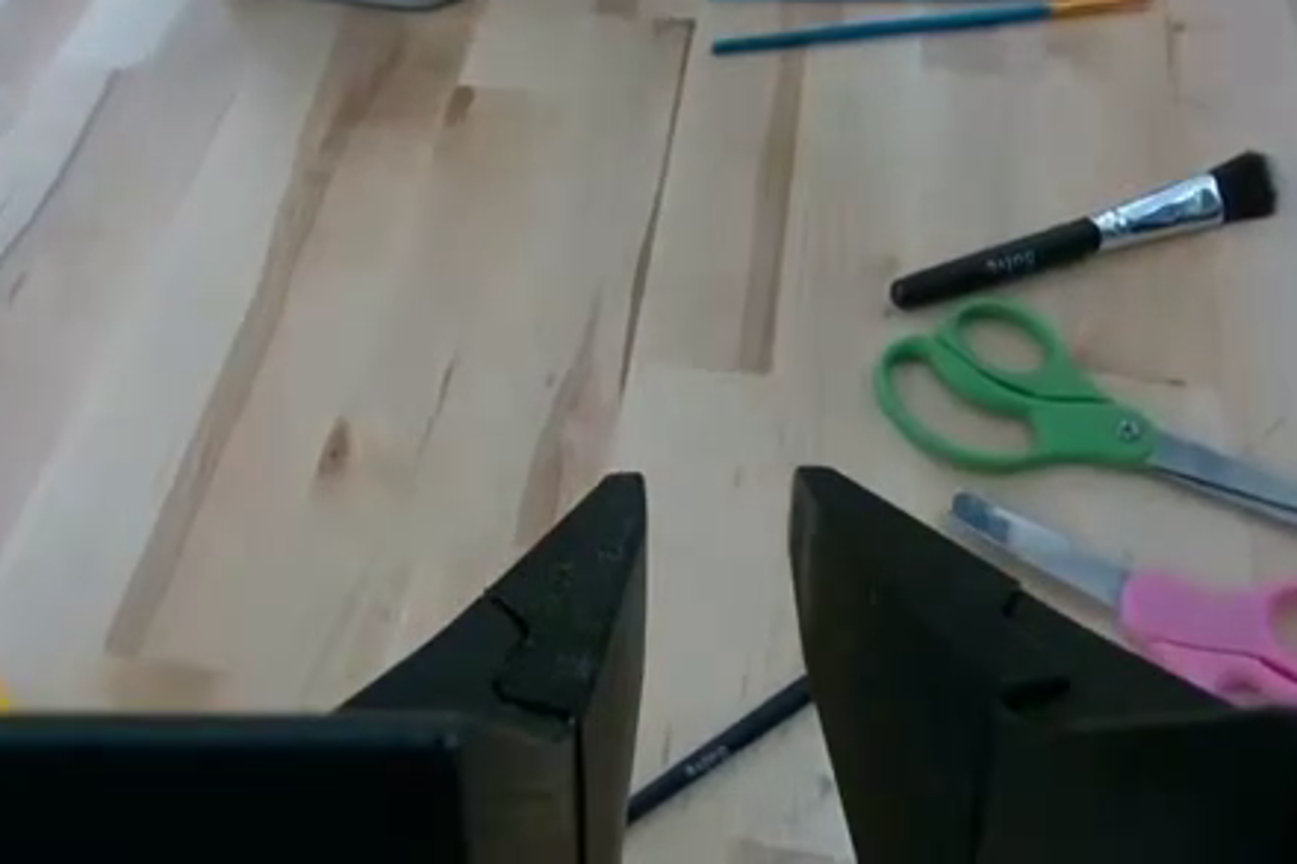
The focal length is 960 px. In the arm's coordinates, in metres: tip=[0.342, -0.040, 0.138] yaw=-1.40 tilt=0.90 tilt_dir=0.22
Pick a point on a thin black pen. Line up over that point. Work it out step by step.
Thin black pen: at (711, 747)
Going straight down, the gripper lands at: (716, 736)
Gap right in the image ≈ -0.001 m
Gap up in the image ≈ -0.003 m
Image right, in the arm's axes = (cos(yaw), sin(yaw)) = (cos(-1.40), sin(-1.40)) = (0.170, -0.985)
Image up, in the arm's axes = (-sin(yaw), cos(yaw)) = (0.985, 0.170)
Move = gap right * image right + gap up * image up = -0.001 * (0.170, -0.985) + (-0.003) * (0.985, 0.170) = (-0.003, 0.000) m
Goal = tip + move = (0.342, -0.040) + (-0.003, 0.000) = (0.339, -0.040) m
Distance to move = sqrt((-0.003)^2 + 0.000^2) = 0.003 m
Lined up before moving (within 0.02 m)? 0.003 < 0.02, so yes
